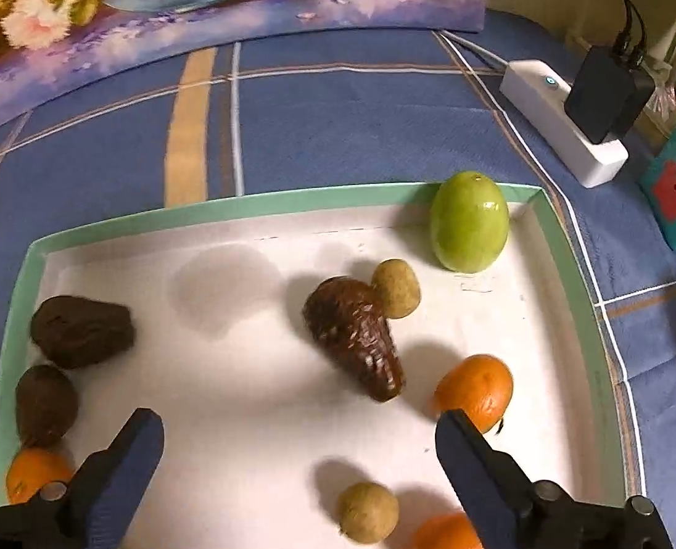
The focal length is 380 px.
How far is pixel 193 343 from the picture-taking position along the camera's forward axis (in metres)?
0.17

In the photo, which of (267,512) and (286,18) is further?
(286,18)

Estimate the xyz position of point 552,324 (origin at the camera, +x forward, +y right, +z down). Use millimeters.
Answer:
(177, 115, 23)

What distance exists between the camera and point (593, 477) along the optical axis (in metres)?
0.13

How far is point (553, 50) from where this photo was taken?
0.34 meters

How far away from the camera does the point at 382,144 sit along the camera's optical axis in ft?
0.75

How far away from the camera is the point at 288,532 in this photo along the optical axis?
131 millimetres

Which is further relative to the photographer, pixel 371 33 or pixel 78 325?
pixel 371 33

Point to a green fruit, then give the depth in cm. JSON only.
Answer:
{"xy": [469, 223], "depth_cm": 15.8}

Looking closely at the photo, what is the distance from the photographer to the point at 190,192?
20.8 cm

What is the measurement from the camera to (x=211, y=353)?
6.57 inches

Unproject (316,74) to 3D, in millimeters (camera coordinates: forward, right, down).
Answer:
(266, -13, -156)

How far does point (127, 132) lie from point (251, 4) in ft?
0.54

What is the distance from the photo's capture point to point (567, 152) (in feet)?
0.77

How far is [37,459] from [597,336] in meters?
0.27

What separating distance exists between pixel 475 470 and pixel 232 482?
4.24 inches

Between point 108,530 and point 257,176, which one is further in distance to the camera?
point 257,176

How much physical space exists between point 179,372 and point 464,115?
0.824 ft

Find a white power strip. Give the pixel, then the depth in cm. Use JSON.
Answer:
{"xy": [564, 127], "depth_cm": 22.7}
